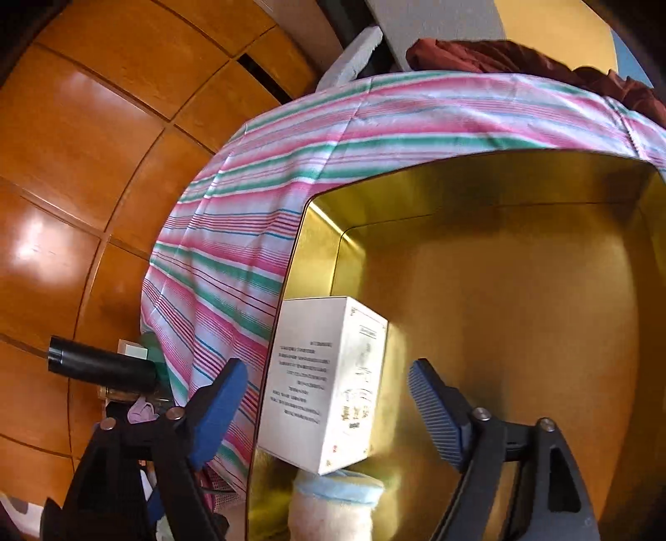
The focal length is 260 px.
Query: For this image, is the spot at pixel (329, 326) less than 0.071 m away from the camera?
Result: no
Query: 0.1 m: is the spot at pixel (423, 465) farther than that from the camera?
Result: yes
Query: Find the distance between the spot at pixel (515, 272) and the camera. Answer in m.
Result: 0.133
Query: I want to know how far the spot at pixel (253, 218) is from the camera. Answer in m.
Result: 0.327
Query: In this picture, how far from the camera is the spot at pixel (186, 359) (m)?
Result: 0.313
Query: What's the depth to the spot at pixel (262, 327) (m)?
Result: 0.244
